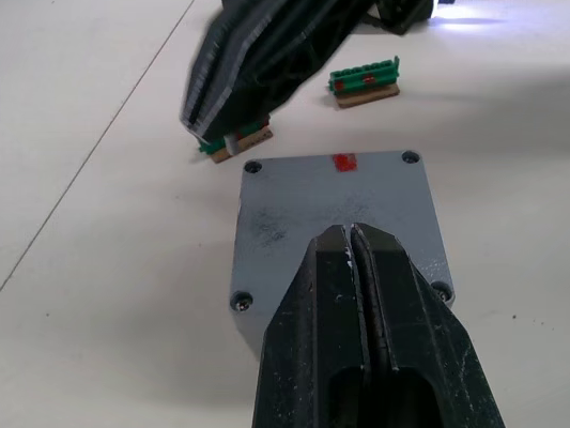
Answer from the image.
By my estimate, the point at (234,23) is 0.109 m from the camera.
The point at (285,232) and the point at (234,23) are 0.070 m apart.
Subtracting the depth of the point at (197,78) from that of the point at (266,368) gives -0.062 m.
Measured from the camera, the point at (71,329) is 0.227 m away.
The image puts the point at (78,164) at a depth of 0.302 m.
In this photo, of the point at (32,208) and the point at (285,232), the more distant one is the point at (32,208).
